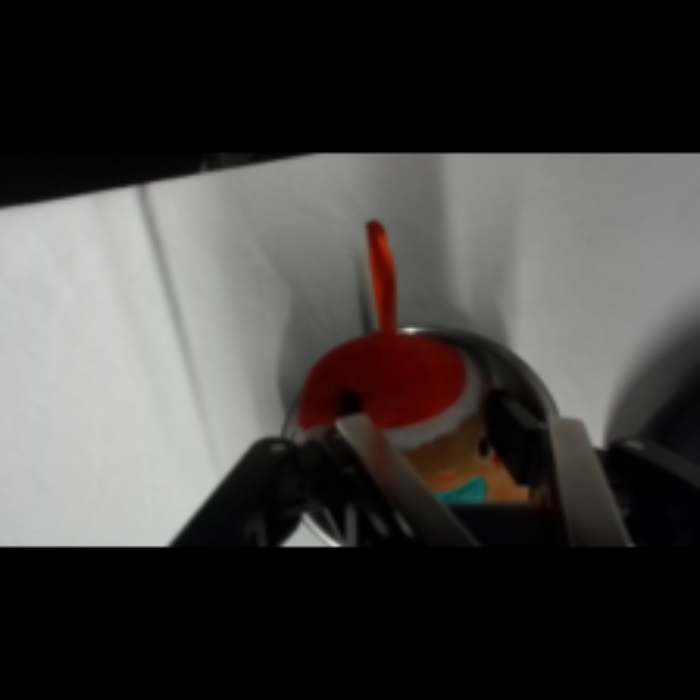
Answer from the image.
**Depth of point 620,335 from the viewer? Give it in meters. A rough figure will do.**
0.20 meters

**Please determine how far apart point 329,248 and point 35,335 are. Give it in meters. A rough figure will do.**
0.17 meters

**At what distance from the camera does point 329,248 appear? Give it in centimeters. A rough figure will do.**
20 centimeters

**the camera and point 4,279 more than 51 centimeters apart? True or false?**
false

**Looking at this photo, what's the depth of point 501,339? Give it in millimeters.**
207 millimeters

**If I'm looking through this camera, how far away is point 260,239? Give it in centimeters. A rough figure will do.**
19 centimeters

